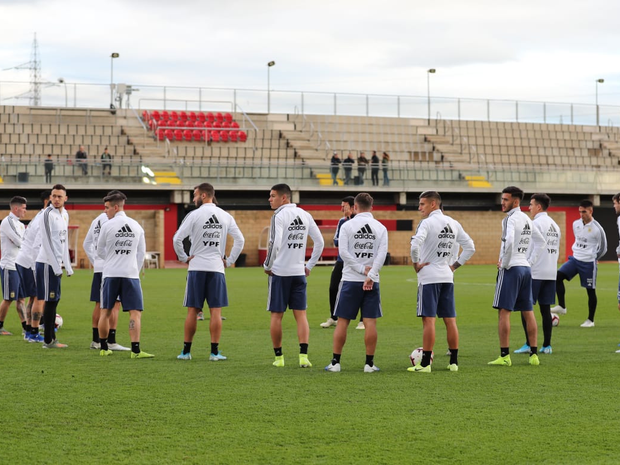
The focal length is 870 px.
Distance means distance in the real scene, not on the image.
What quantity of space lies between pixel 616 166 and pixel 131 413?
45356mm

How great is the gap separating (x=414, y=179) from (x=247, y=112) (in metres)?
10.7

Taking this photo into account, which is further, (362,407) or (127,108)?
(127,108)

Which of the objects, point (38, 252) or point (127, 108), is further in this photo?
point (127, 108)

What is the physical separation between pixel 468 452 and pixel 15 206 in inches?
340

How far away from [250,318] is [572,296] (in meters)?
8.44

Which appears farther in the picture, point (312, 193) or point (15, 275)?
point (312, 193)

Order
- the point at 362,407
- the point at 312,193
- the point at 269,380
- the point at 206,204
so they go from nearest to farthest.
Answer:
the point at 362,407 → the point at 269,380 → the point at 206,204 → the point at 312,193

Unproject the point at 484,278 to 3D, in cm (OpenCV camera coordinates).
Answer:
(550, 144, 2709)

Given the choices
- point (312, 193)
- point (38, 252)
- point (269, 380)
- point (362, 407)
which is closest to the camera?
point (362, 407)

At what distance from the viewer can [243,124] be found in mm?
43676

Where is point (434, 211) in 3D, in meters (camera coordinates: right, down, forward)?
(1.30, -0.22, 9.07)

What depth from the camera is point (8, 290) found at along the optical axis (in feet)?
40.3

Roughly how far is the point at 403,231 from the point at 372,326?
30114 mm

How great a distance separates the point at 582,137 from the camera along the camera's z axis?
49.3 m

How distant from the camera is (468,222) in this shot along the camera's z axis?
130 ft

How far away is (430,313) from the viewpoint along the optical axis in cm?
880

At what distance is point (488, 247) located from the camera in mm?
40028

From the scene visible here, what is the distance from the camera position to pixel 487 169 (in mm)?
39377

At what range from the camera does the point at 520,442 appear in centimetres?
574

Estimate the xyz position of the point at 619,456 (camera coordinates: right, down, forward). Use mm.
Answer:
(1937, 1404, 5368)

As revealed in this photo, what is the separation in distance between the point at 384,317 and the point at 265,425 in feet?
29.5

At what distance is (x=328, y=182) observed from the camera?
3705 centimetres
